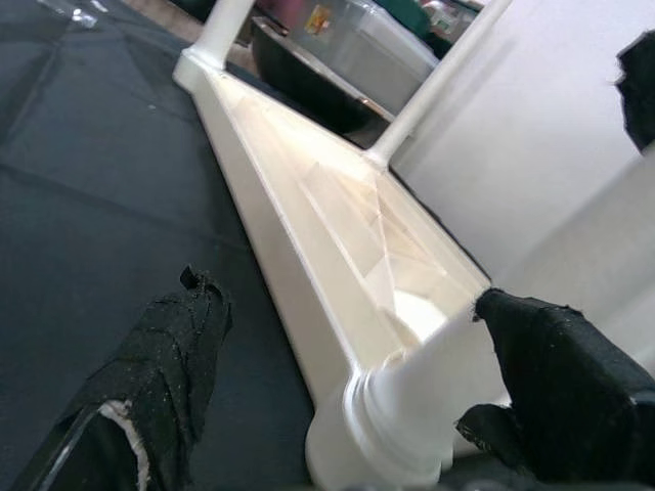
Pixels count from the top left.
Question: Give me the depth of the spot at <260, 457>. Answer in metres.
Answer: 0.160 m

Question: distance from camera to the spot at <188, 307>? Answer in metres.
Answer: 0.081 m

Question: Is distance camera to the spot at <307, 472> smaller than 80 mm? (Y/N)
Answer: N

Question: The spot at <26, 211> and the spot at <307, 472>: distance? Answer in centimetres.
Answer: 16.8 cm

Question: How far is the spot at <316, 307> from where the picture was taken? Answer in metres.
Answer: 0.209 m

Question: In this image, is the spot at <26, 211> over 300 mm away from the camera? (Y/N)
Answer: N

